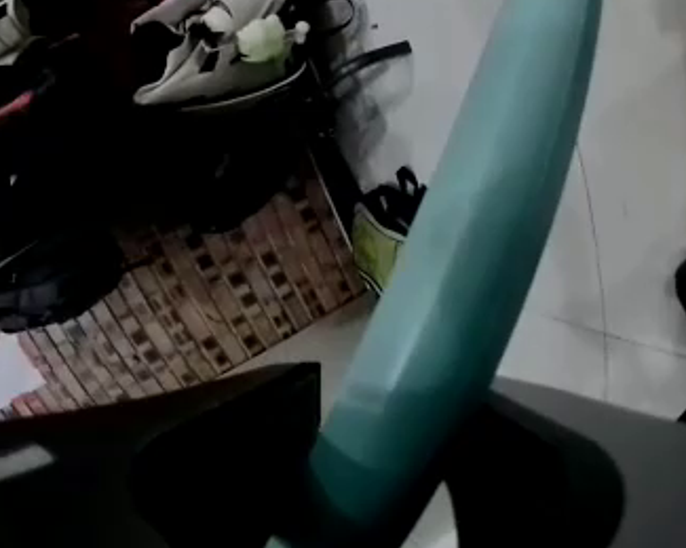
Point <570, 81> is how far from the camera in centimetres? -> approximately 6.5 cm
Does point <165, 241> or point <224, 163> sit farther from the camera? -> point <165, 241>
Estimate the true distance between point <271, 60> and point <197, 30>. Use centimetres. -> approximately 16.1 cm
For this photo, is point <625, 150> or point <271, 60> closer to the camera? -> point <625, 150>
